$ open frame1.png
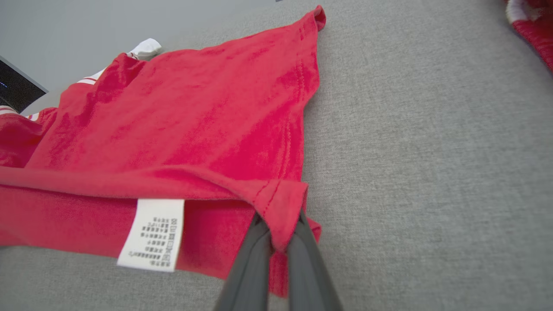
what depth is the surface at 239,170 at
approx. 5.6in
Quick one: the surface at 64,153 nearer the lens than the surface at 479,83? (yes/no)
no
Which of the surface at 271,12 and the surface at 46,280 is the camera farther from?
the surface at 271,12
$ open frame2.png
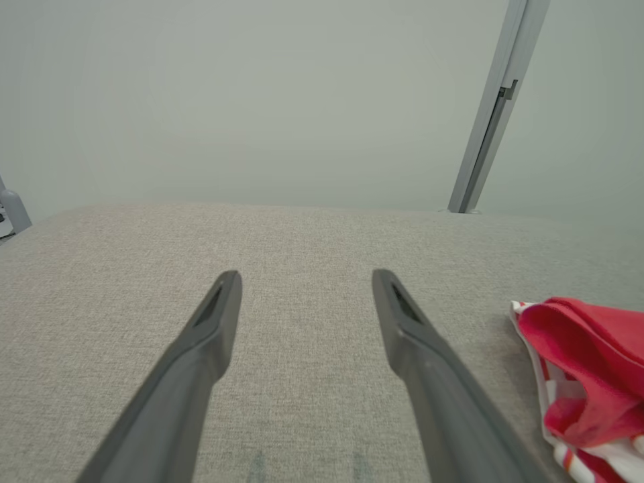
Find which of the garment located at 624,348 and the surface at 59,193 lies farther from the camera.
the surface at 59,193
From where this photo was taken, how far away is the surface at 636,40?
approx. 22.7in
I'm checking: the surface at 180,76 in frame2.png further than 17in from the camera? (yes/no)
yes
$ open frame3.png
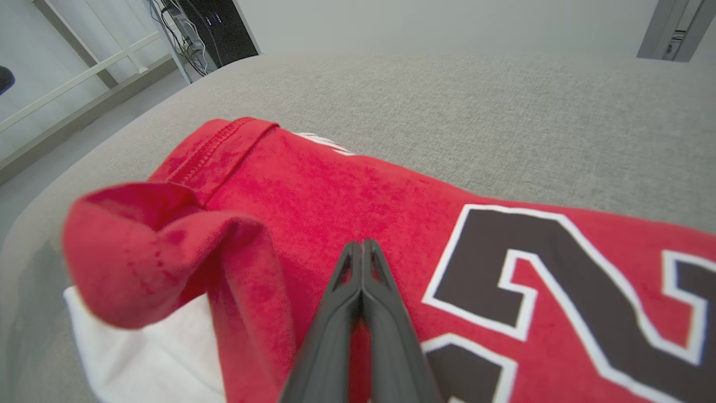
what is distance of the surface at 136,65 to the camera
approx. 75.3in
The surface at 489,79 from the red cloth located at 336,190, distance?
approx. 6.9in
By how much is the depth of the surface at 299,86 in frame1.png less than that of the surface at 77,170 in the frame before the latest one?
20.2in
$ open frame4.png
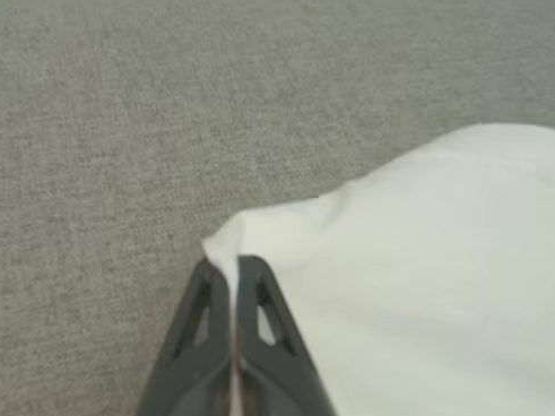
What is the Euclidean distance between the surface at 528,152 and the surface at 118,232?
approx. 4.4in
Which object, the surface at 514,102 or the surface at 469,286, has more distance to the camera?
the surface at 514,102
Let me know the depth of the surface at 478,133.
approx. 6.2in
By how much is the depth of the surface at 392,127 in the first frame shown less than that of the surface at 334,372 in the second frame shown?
2.5in
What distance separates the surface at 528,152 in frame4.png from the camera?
approx. 6.1in
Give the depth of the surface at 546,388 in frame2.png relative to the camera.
approx. 7.2in
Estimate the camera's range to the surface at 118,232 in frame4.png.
approx. 5.0in
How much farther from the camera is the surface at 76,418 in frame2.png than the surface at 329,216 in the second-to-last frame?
1.9in
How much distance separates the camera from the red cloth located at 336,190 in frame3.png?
approx. 4.8in
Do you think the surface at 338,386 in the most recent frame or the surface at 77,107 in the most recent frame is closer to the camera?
the surface at 338,386 in the most recent frame
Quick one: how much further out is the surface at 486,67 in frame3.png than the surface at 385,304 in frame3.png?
approx. 6.2in
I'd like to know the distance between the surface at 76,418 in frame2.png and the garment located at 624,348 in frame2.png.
approx. 11.3in
